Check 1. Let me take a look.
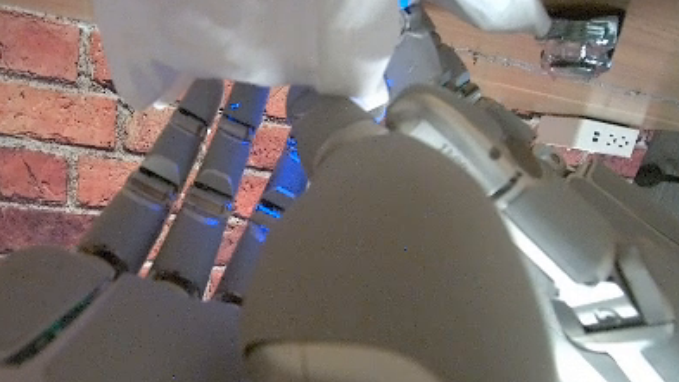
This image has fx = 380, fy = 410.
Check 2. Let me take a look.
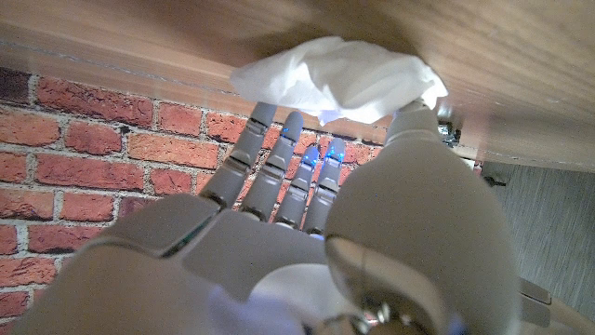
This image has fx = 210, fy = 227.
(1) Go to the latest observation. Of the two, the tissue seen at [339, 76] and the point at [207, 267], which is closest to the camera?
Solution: point at [207, 267]
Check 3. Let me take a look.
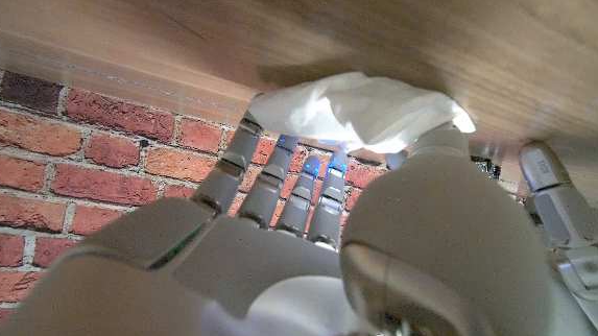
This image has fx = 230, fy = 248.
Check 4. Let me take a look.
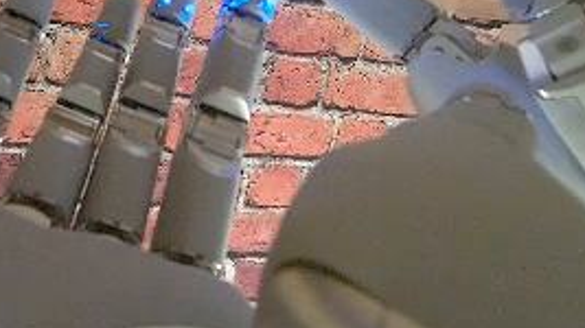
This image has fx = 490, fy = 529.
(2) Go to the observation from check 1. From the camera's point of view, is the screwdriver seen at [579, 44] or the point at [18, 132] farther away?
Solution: point at [18, 132]
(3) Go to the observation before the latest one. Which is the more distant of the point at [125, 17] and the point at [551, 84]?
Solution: point at [125, 17]
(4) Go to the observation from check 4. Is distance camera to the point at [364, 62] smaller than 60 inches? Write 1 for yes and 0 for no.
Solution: 1
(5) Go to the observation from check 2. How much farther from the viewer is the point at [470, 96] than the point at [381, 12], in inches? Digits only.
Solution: 2.6
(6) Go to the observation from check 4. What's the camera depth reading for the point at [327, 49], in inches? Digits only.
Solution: 27.7
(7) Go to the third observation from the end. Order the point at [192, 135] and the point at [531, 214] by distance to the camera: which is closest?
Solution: point at [192, 135]
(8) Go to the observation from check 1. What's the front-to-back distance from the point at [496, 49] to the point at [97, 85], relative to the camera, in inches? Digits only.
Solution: 4.7
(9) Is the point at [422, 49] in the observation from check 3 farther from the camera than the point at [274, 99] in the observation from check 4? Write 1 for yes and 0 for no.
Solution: 0
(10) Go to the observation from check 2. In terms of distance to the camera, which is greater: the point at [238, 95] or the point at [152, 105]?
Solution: point at [152, 105]
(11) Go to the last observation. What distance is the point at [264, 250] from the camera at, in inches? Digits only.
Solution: 28.6
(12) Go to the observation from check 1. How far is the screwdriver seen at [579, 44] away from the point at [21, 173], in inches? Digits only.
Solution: 20.5
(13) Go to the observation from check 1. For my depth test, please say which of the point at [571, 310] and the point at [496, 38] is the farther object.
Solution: point at [496, 38]
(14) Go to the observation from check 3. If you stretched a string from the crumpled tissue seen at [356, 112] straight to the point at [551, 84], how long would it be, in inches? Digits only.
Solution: 2.6
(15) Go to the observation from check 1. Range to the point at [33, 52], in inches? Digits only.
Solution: 14.9
